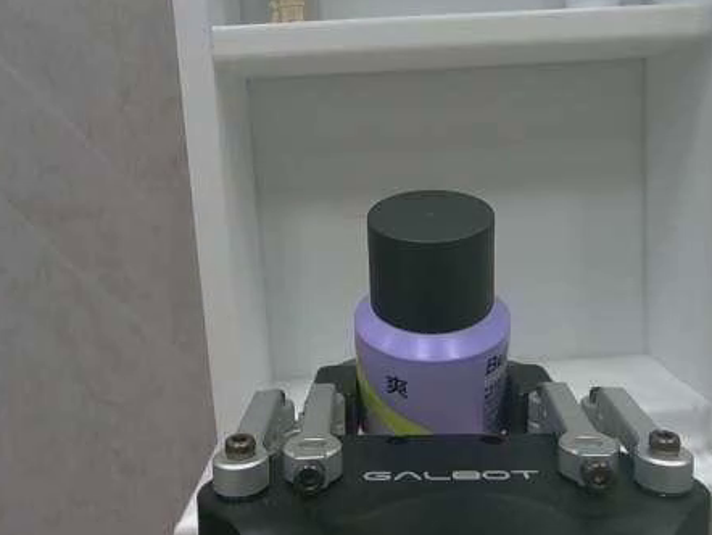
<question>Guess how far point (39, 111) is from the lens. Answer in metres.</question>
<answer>approx. 0.434 metres</answer>
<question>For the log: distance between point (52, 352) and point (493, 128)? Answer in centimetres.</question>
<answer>approx. 34.7 centimetres</answer>
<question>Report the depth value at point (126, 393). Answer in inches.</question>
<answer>approx. 18.5 inches</answer>
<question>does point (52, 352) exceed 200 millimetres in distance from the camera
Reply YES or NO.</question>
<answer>YES</answer>
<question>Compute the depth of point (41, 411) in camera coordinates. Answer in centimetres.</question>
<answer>approx. 47.7 centimetres</answer>
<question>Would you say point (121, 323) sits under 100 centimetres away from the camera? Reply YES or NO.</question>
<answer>YES</answer>
